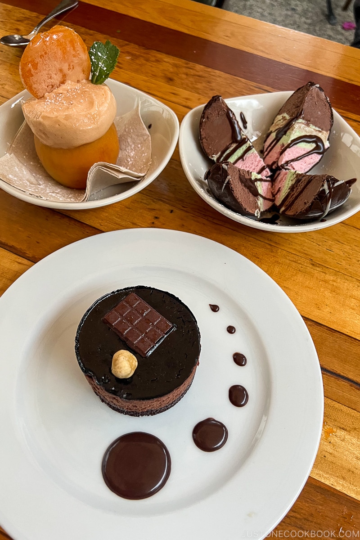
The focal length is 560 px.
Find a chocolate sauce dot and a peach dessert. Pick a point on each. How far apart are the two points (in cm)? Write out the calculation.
Chocolate sauce dot: pixel (136, 465), depth ~ 36.3 cm
Peach dessert: pixel (69, 103), depth ~ 41.5 cm
Difference across the image ~ 25.6 cm
Depth difference = 41.5 - 36.3 = 5.2 cm
Total distance = sqrt(difference across the image**2 + depth difference**2) = sqrt(25.6**2 + 5.2**2) = 26.1 cm
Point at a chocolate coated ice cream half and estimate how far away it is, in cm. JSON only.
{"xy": [299, 130], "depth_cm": 49.7}
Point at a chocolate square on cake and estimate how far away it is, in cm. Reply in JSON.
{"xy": [138, 324], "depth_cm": 38.5}
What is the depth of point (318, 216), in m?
0.44
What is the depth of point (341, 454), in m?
0.37
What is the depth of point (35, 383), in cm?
39.2
